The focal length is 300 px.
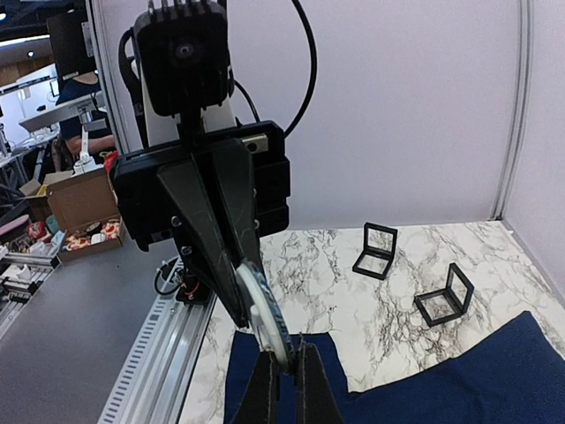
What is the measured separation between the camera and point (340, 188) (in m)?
0.750

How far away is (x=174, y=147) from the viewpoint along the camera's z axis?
0.515 ft

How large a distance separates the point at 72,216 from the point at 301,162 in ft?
2.244

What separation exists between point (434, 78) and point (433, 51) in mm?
62

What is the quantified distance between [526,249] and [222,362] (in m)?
0.718

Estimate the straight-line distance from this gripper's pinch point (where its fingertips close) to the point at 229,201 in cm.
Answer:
7.1

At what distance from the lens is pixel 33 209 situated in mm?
2291

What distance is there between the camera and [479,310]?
0.449 metres

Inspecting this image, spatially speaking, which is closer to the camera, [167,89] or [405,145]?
[167,89]

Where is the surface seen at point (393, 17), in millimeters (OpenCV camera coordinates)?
(253, -413, 529)

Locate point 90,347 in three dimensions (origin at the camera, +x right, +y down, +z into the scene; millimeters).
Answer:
(-347, 258, 458)

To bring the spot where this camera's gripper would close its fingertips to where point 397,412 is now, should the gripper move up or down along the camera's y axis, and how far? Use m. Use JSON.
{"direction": "down", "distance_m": 0.222}

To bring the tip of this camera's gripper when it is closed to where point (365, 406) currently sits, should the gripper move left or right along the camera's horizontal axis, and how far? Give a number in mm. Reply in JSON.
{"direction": "right", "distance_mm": 121}

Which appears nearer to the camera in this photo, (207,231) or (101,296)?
(207,231)

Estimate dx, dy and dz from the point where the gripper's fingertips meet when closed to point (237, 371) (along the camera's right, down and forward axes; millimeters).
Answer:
(-59, 192, 321)

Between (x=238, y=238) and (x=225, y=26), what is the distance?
0.085m

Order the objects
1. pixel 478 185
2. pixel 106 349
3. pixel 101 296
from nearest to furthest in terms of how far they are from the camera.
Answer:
pixel 106 349
pixel 101 296
pixel 478 185

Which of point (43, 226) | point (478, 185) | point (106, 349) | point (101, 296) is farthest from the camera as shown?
point (43, 226)

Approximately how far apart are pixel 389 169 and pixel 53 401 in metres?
0.865

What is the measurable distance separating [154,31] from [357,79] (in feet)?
2.006

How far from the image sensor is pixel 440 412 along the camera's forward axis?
1.017 feet

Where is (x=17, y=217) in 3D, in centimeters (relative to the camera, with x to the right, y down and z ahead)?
(-252.2, 7.5, 222.9)

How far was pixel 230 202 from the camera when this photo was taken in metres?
0.133

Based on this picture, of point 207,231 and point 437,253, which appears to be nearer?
point 207,231

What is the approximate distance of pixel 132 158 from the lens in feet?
0.493

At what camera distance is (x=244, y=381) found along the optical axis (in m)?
0.398

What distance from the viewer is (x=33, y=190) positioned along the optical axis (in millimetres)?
2351
